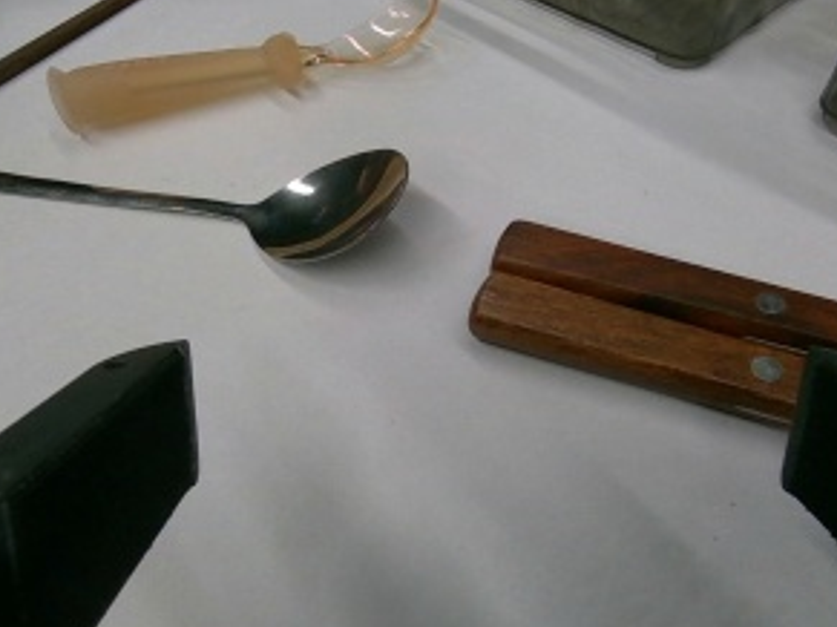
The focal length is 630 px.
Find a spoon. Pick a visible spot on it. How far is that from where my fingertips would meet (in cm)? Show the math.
Where the fingertips would meet: pixel (474, 353), depth ≈ 11.2 cm
Spoon: pixel (110, 93), depth ≈ 19.7 cm
Forward = object depth - fingertip depth = 19.7 - 11.2 = 8.5 cm
Right of the fingertips ≈ -10.8 cm
Down from the fingertips ≈ -7.7 cm
Distance = sqrt(forward^2 + right^2 + down^2) = sqrt(8.5^2 + (-10.8)^2 + (-7.7)^2) = 15.8 cm
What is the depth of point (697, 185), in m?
0.167
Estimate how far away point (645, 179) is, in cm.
17.0
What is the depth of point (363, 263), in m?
0.162
